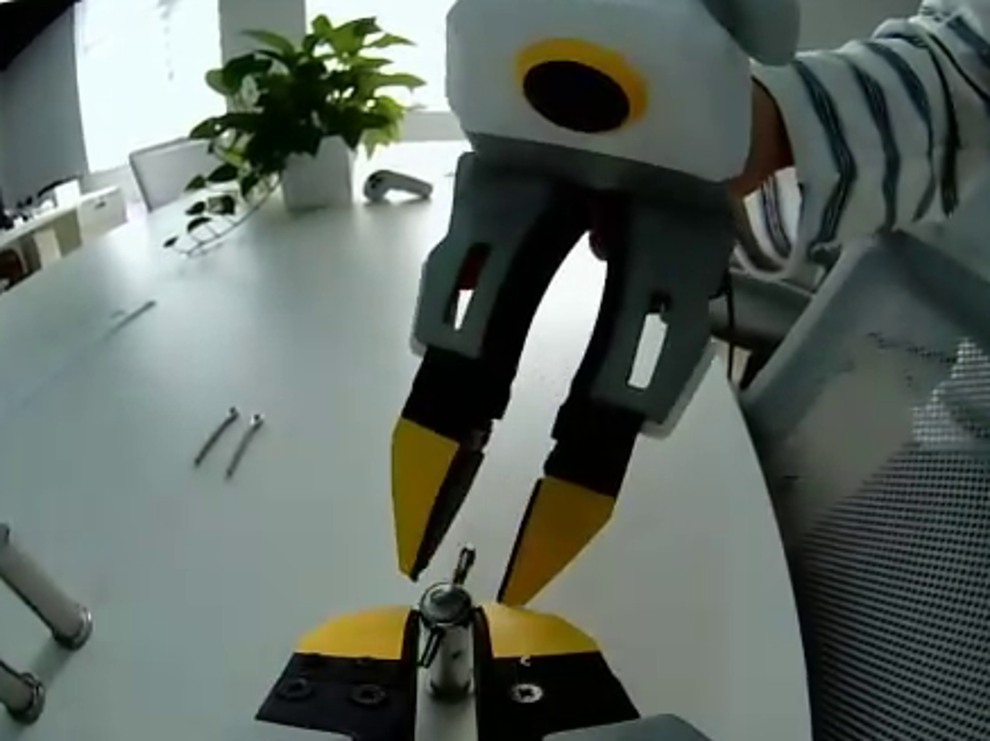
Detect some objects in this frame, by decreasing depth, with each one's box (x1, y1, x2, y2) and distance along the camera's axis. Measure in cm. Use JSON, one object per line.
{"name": "gray mesh chair", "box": [129, 138, 215, 213], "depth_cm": 129.3}
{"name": "green potted plant", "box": [190, 16, 424, 211], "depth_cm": 67.0}

